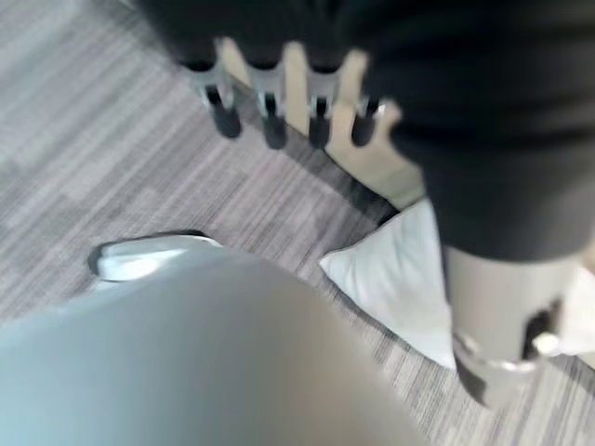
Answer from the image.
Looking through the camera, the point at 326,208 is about 64.9 cm away.
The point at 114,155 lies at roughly 53.4 cm from the camera.
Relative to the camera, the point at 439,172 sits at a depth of 6.5 cm.
